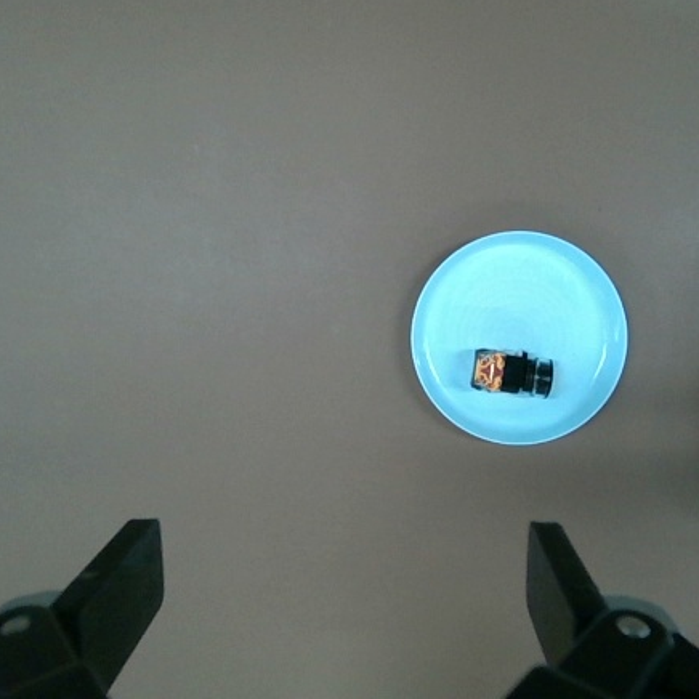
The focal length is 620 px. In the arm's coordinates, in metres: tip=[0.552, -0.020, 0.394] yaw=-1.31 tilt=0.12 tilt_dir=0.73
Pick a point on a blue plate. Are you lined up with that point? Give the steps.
Blue plate: at (518, 290)
Where the gripper would land: (397, 398)
Offset right in the image: about 0.108 m
Offset up in the image: about 0.094 m
Image right, in the arm's axes = (cos(yaw), sin(yaw)) = (cos(-1.31), sin(-1.31)) = (0.258, -0.966)
Image up, in the arm's axes = (-sin(yaw), cos(yaw)) = (0.966, 0.258)
Move = offset right * image right + offset up * image up = 0.108 * (0.258, -0.966) + 0.094 * (0.966, 0.258) = (0.119, -0.080) m
Target = tip + move = (0.552, -0.020) + (0.119, -0.080) = (0.671, -0.100) m
Distance to move = sqrt(0.119^2 + (-0.080)^2) = 0.143 m
Lined up (within 0.02 m)? 0.143 >= 0.02, so no
